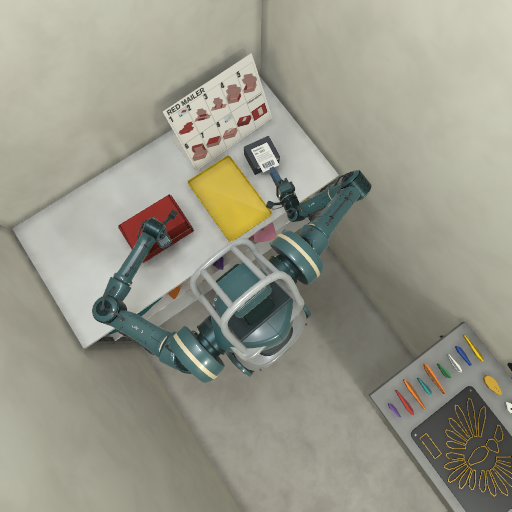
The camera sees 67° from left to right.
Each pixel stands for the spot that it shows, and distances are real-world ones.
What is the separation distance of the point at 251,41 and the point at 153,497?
1739 mm

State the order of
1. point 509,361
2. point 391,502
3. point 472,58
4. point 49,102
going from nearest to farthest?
point 472,58, point 49,102, point 509,361, point 391,502

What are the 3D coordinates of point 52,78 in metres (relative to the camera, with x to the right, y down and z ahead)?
(-0.607, -0.530, 1.152)

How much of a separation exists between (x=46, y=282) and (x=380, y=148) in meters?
1.392

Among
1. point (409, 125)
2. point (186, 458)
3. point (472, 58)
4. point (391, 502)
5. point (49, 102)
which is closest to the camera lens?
point (472, 58)

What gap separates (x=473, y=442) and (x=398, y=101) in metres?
1.231

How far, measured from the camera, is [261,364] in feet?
4.640

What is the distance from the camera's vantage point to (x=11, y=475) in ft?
2.692

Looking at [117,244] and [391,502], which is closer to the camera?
[117,244]

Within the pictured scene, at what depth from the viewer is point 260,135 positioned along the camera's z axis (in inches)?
67.79

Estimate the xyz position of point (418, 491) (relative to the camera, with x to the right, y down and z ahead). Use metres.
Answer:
(0.903, 1.309, 2.145)

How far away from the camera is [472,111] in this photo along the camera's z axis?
35.46 inches

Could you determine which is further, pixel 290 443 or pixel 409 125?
pixel 290 443

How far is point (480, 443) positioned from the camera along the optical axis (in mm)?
1414

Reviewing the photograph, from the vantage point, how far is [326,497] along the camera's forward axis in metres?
2.138

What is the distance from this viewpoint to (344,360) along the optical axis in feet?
7.521

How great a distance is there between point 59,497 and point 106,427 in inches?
16.40

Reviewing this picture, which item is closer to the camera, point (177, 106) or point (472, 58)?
point (472, 58)

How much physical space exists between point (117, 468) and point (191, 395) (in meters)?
1.039

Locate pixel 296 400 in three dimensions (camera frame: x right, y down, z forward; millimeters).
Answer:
(235, 840, 2244)

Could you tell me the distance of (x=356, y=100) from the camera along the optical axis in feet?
4.160

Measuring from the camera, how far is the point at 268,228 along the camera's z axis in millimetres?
1948

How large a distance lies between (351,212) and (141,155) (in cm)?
99.6
